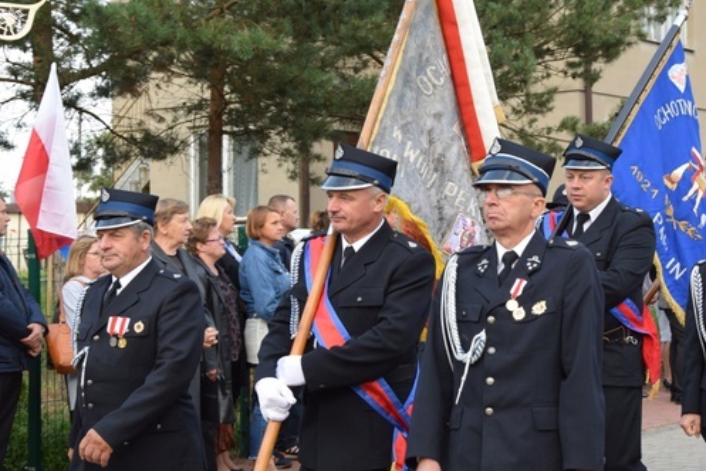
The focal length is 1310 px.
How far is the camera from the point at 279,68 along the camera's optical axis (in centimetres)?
1234

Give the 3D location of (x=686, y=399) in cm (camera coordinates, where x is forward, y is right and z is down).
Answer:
(636, 163, 80)

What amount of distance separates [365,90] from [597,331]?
8583 mm

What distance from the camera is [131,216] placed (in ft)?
18.7

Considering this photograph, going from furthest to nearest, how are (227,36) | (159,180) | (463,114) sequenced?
(159,180) > (227,36) > (463,114)

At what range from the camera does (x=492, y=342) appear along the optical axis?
458 centimetres

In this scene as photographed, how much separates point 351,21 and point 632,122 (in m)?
4.36

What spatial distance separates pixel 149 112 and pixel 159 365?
966 centimetres

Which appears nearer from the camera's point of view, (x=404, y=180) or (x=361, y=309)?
(x=361, y=309)

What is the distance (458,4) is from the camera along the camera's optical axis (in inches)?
264

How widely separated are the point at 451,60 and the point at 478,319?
2433 mm

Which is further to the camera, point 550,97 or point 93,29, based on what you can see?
point 550,97

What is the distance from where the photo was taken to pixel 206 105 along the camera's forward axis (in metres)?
14.3

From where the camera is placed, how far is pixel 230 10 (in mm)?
12187

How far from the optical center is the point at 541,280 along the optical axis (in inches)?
180

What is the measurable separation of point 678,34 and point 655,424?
5.10 metres

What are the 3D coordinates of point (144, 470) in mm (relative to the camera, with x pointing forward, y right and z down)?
(5486, -858, 968)

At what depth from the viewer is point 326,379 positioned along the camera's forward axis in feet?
16.8

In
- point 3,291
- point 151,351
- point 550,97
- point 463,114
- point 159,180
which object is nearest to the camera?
point 151,351

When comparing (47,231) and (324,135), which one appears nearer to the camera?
(47,231)

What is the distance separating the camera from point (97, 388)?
18.5 ft

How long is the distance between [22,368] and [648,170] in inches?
165

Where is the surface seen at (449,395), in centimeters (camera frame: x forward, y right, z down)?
(476, 35, 58)
